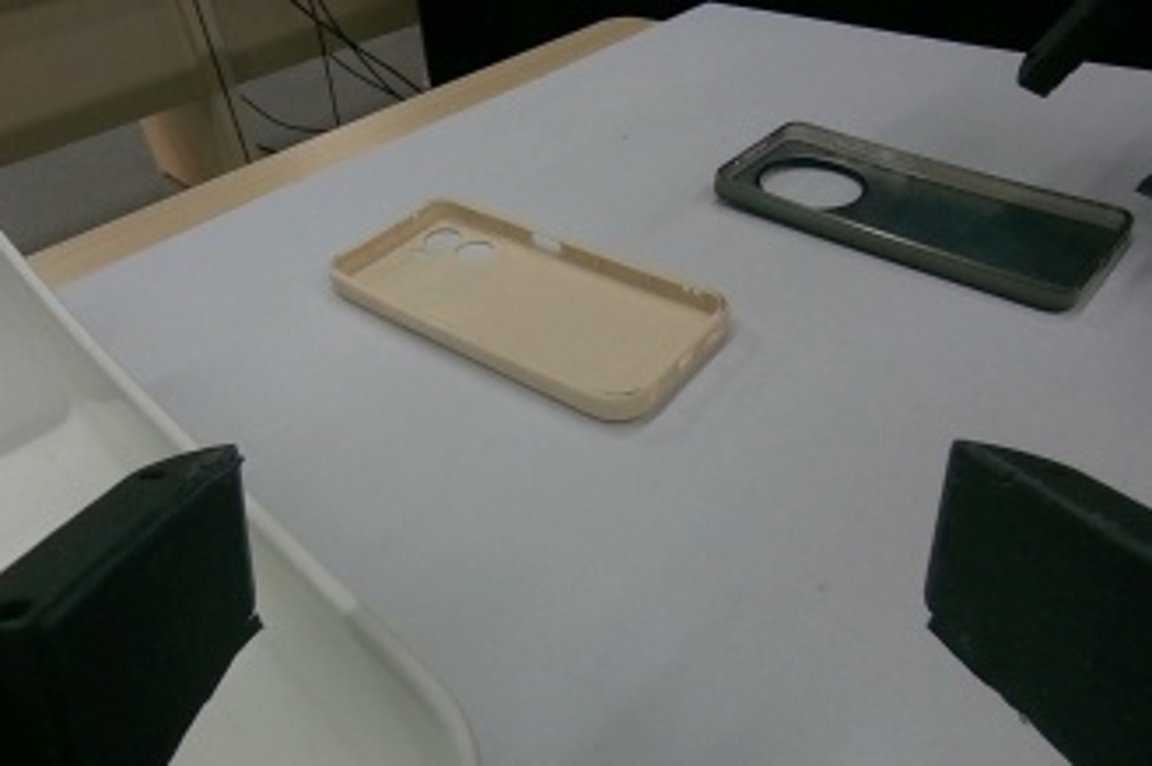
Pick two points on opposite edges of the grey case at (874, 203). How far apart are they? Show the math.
Physical size ≈ 17.4 cm
Edge pixels: (726, 164), (1112, 267)
Size in pixels = √((1112 − 726)² + (267 − 164)²) = 400 px
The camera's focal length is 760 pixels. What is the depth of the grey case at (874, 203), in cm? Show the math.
Depth = focal length × physical size / size in pixels = 760 × 17.4 / 400 = 33.1 cm
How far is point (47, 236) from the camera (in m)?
1.879
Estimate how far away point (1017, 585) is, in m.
0.080
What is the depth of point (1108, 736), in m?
0.070
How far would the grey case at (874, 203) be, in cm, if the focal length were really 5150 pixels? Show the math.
Depth = focal length × physical size / size in pixels = 5150 × 17.4 / 400 = 224.0 cm
